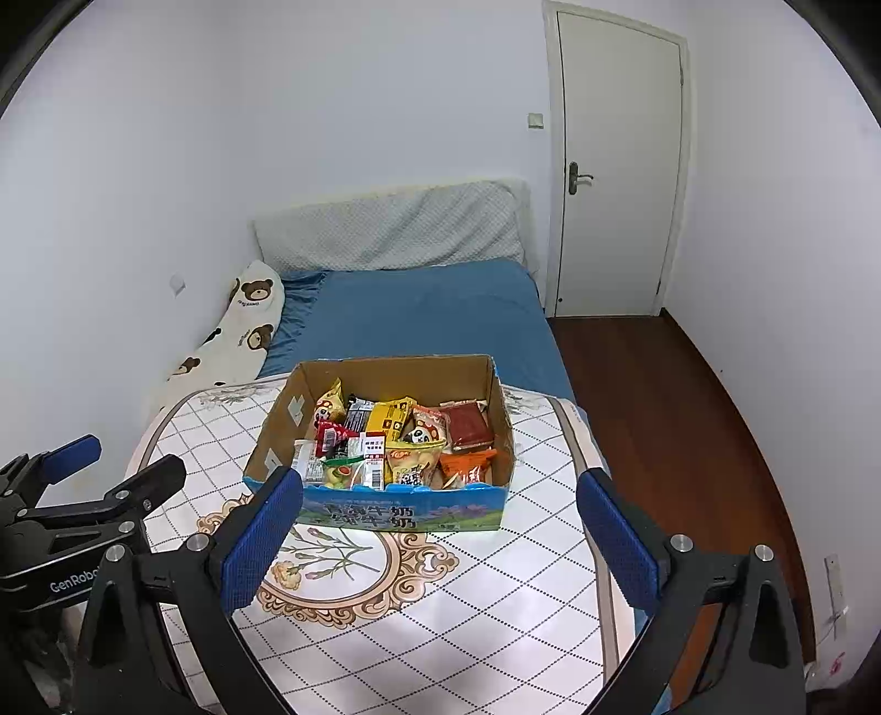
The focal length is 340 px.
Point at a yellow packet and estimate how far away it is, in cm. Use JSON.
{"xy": [411, 462], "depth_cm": 46.0}
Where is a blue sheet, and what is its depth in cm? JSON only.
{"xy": [482, 306], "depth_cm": 140.7}
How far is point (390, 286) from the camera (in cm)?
160.4
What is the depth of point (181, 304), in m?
1.13
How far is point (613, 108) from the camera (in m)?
1.17
